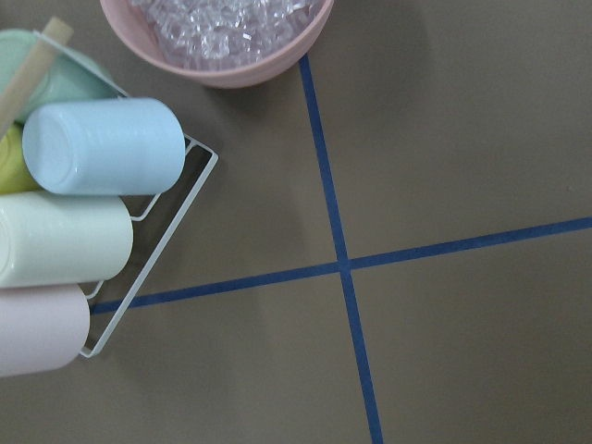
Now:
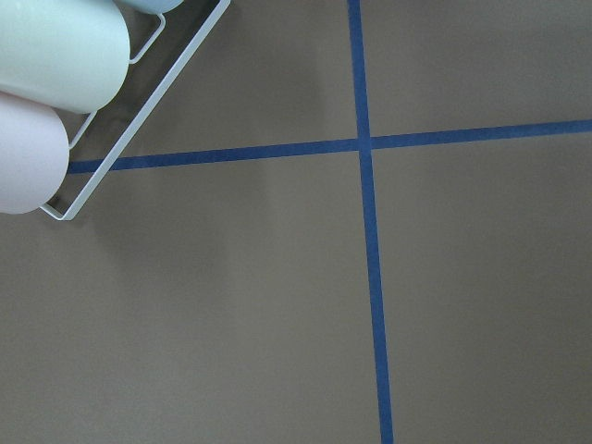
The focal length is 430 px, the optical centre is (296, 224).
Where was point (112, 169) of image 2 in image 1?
[130, 307]
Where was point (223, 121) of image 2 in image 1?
[220, 257]
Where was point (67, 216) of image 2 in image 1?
[94, 352]
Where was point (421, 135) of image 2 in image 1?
[392, 253]
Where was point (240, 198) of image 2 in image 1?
[240, 323]
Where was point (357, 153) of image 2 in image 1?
[338, 274]
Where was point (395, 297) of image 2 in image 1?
[386, 403]
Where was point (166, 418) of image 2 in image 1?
out of view
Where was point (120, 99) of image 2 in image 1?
[133, 247]
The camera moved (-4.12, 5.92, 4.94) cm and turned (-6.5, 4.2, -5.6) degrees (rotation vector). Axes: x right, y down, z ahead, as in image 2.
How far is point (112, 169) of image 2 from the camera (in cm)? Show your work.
In image 1: (130, 307)
Lens distortion: small
Without the rotation = (130, 307) rotated by (6.5, -4.2, 5.6) degrees = (90, 241)
Parallax in y = 241 − 169 = 72 px
Pixels from centre = 241 − 224 = 17 px
Depth = (focal length × move down − pixels from centre × move ahead) ÷ parallax = (430 × 5.92 − 17 × 4.94) ÷ 72 = (2545.6 − 83.98) ÷ 72 = 2461.62 ÷ 72 = 34.2 cm
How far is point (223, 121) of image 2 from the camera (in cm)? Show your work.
In image 1: (220, 257)
Lens distortion: small
Without the rotation = (220, 257) rotated by (6.5, -4.2, 5.6) degrees = (187, 199)
Parallax in y = 199 − 121 = 78 px
Pixels from centre = 199 − 224 = -25 px
Depth = (focal length × move down − pixels from centre × move ahead) ÷ parallax = (430 × 5.92 − (-25) × 4.94) ÷ 78 = (2545.6 − (-123.5)) ÷ 78 = 2669.1 ÷ 78 = 34.2 cm
